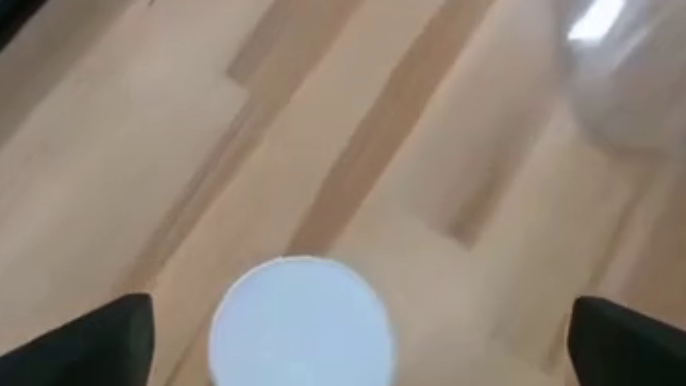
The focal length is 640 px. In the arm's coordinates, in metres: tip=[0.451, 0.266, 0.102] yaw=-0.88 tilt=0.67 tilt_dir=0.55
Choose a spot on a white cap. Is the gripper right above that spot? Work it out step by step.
White cap: at (302, 347)
Where the gripper would land: (342, 353)
Error right in the image ≈ -0.009 m
Error up in the image ≈ 0.001 m
Image right, in the arm's axes = (cos(yaw), sin(yaw)) = (cos(-0.88), sin(-0.88)) = (0.637, -0.771)
Image up, in the arm's axes = (-sin(yaw), cos(yaw)) = (0.771, 0.637)
Move = error right × image right + error up × image up = -0.009 × (0.637, -0.771) + 0.001 × (0.771, 0.637) = (-0.005, 0.008) m
New position = tip + move = (0.451, 0.266) + (-0.005, 0.008) = (0.446, 0.274) m
Distance to move = √((-0.005)² + 0.008²) = 0.009 m
Lined up (within 0.02 m)? 0.009 < 0.02, so yes
